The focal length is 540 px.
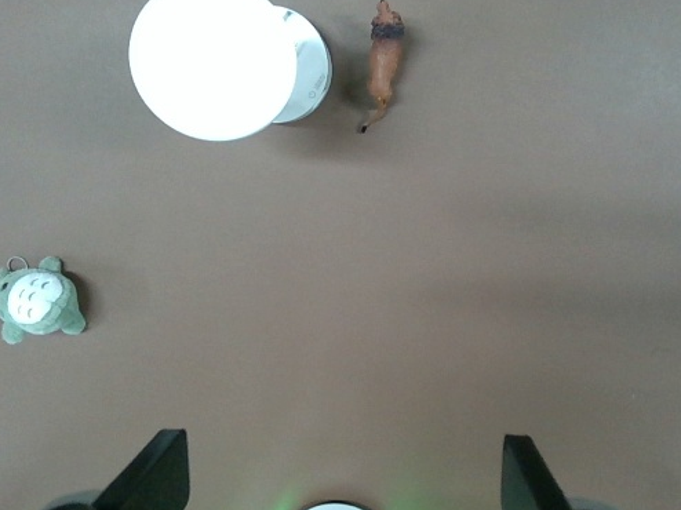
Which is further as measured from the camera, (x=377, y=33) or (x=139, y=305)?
(x=139, y=305)

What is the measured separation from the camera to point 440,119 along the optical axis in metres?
0.599

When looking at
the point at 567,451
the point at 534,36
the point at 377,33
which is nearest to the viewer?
the point at 377,33

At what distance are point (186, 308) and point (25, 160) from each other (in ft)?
0.829

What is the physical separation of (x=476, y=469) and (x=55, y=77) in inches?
27.78

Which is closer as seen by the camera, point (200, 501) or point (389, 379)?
point (389, 379)

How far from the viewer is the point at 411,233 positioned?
24.93 inches

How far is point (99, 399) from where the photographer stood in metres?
0.724

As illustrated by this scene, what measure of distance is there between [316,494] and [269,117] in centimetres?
54.6

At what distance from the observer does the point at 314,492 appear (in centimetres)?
73.2

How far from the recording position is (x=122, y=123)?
2.074 ft

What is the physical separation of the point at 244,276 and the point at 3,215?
0.980 ft

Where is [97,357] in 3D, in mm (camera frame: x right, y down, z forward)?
(-313, 133, 710)

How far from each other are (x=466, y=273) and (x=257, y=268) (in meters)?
0.255

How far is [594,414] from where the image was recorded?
0.669 meters

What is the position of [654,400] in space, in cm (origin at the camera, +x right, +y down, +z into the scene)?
(40.6, 18.8, 65.7)

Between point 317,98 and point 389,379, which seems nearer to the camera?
point 317,98

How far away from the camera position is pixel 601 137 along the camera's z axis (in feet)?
1.926

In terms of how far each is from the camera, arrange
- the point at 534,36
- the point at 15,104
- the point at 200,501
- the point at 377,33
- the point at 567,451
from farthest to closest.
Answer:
the point at 200,501 → the point at 567,451 → the point at 15,104 → the point at 534,36 → the point at 377,33

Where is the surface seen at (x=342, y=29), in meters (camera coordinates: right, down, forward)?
(0.003, -0.246, 0.586)

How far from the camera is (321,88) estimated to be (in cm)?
57.4

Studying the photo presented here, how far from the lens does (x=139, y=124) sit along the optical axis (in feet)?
2.070

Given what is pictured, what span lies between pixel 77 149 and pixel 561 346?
63.0 centimetres
